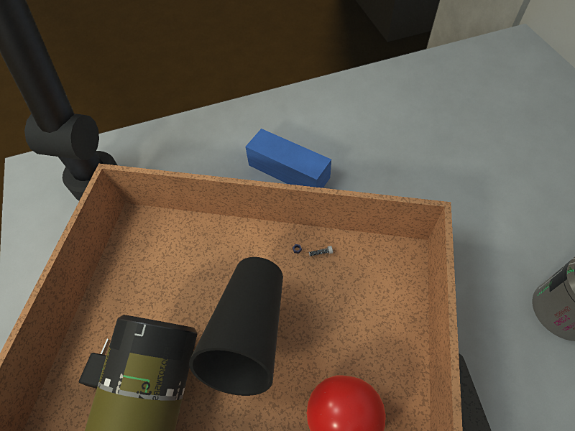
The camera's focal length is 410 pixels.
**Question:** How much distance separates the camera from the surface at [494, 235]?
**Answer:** About 499 mm.

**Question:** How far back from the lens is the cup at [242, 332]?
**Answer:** About 334 mm.

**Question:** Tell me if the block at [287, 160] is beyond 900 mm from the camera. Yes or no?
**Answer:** No.

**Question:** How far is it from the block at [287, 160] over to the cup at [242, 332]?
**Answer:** About 255 mm.

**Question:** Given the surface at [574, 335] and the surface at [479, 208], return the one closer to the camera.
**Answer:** The surface at [574, 335].

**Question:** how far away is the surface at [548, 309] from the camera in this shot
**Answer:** About 418 mm.

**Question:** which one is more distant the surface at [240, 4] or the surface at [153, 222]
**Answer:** The surface at [240, 4].

